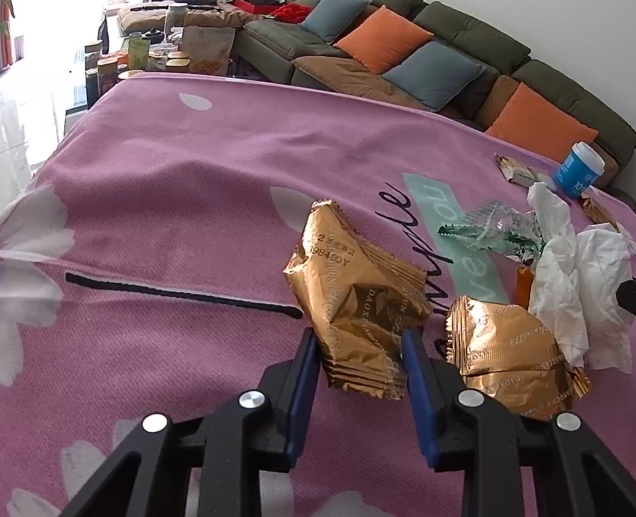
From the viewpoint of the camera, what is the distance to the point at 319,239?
0.464 feet

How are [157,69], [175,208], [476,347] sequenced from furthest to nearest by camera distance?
[157,69], [175,208], [476,347]

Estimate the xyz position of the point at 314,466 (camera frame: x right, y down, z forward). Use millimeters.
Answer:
(-3, 71, 98)

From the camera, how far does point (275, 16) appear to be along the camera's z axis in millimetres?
1741

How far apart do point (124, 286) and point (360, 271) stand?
0.100m

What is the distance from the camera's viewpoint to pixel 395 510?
0.091 m

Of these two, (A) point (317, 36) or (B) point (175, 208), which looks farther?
(A) point (317, 36)

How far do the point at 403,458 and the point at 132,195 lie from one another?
0.559 ft

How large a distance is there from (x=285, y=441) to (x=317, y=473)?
0.044m

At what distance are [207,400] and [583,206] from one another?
1.609 ft

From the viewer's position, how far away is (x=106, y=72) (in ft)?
2.115

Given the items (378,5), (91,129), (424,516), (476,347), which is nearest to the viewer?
(424,516)

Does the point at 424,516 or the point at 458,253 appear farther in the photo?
the point at 458,253

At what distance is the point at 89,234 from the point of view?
0.426 ft

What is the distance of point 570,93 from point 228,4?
2270mm

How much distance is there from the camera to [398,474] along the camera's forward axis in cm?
10.0

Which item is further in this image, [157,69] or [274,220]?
[157,69]

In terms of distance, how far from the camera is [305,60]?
1346 mm

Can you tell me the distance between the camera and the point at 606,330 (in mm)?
142

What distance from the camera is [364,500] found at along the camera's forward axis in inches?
3.64

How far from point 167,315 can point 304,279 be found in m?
0.058

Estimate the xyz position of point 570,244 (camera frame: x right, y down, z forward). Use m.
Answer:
(0.155, -0.008, 0.161)

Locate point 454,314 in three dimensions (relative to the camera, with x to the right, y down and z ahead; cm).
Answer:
(6.7, 2.8, 15.2)
